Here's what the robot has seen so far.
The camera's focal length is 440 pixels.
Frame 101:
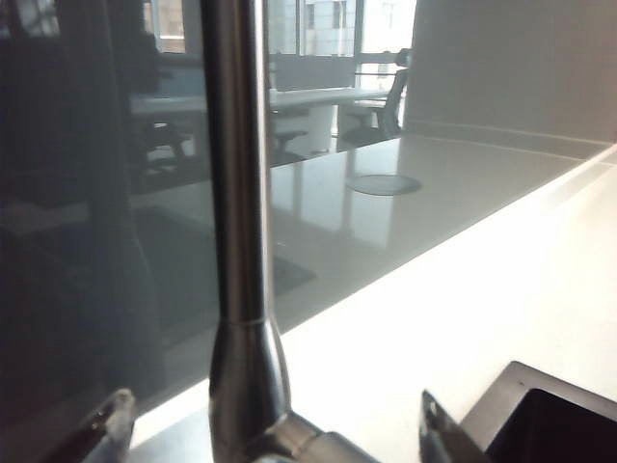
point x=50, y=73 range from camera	19 cm
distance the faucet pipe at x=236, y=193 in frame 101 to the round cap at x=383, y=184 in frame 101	25 cm
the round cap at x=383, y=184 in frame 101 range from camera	40 cm
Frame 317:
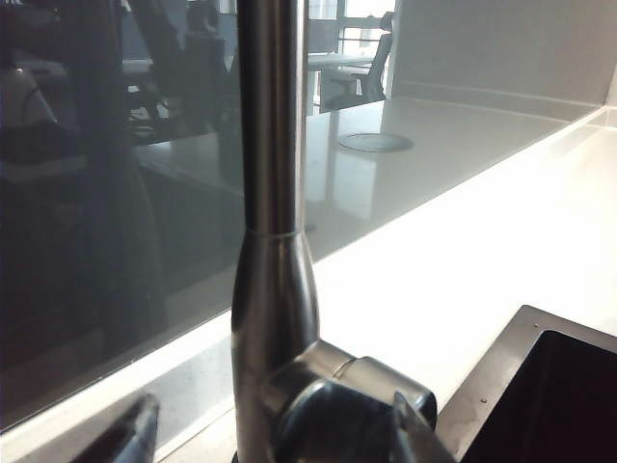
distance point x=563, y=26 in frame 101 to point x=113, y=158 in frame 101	67 cm
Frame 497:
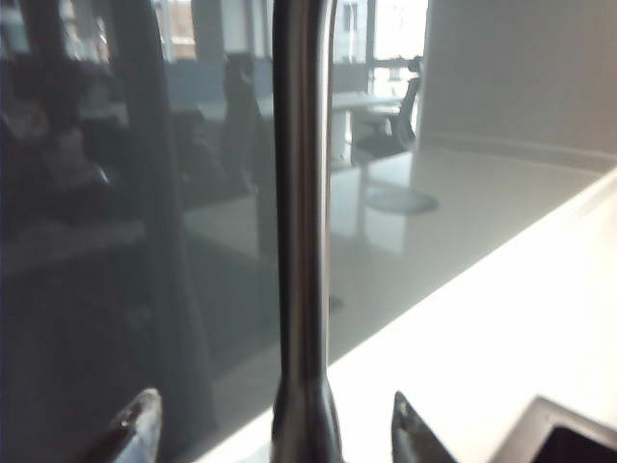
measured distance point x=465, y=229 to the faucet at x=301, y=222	37 cm
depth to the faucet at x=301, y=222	19 cm
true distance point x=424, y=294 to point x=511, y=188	22 cm
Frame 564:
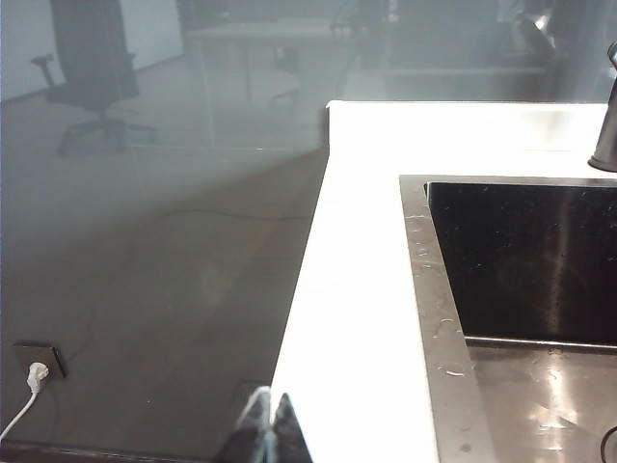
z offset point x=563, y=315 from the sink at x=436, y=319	26 cm
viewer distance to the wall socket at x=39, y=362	86 cm
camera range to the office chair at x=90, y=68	59 cm
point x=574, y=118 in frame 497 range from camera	70 cm
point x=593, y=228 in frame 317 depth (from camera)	54 cm
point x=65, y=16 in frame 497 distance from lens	18 cm
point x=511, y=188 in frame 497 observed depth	59 cm
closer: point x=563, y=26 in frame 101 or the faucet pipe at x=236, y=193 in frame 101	The faucet pipe at x=236, y=193 in frame 101
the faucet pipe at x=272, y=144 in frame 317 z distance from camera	16 cm
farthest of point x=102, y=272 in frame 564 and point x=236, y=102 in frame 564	Point x=102, y=272 in frame 564
